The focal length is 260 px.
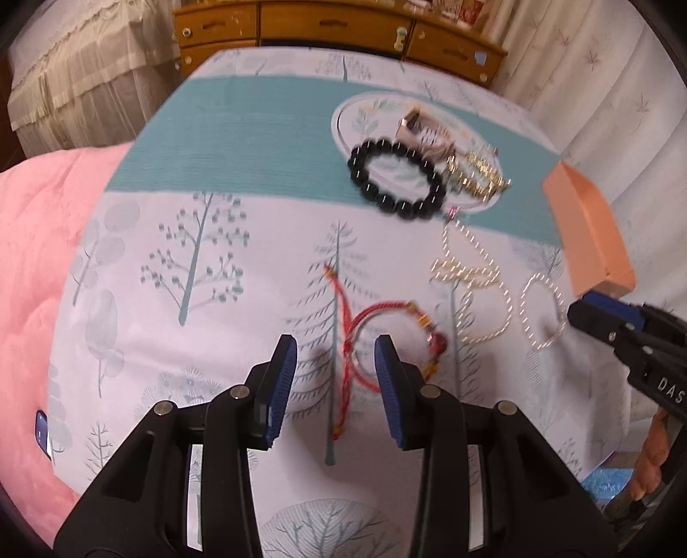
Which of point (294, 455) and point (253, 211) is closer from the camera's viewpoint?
point (294, 455)

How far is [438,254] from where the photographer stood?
19.5 centimetres

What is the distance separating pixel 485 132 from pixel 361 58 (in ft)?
0.816

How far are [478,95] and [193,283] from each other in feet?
1.760

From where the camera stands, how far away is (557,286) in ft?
0.663

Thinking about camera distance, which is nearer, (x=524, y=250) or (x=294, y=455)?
(x=294, y=455)

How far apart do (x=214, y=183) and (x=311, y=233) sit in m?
0.099

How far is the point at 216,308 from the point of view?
15.8 centimetres

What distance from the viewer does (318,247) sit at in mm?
184

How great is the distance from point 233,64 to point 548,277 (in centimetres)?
52.3

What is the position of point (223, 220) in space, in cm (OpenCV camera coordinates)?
(-8.6, -3.7, 18.5)

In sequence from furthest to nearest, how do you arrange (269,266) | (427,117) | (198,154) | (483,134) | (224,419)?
(483,134) > (427,117) > (198,154) > (269,266) > (224,419)

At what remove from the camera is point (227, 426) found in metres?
0.060

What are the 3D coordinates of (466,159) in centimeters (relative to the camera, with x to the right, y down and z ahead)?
(14.8, -12.6, 25.5)

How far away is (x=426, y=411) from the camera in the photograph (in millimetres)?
69

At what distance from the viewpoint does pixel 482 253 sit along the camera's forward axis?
0.662 feet

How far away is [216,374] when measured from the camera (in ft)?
0.461
